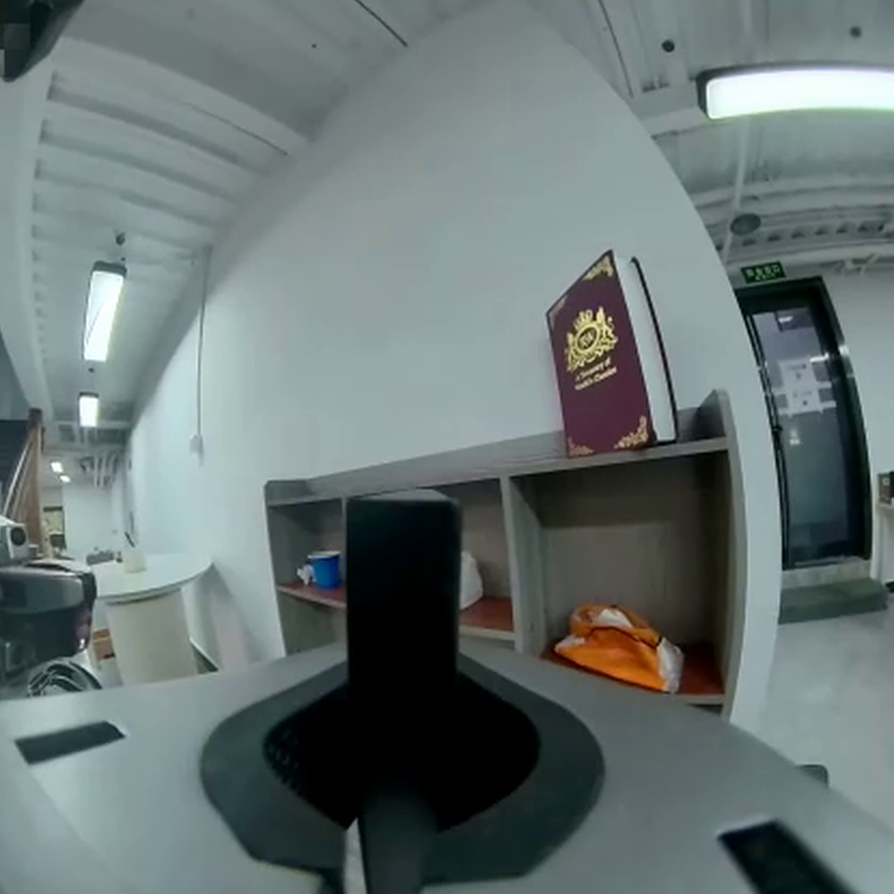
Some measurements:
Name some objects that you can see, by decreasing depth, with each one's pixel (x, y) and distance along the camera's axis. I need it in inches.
white round table: [147, 623], 33.0 in
blue mug: [326, 565], 27.5 in
wooden shelf cabinet: [658, 533], 15.5 in
orange plastic bag: [608, 640], 14.5 in
maroon hardcover book: [595, 345], 13.5 in

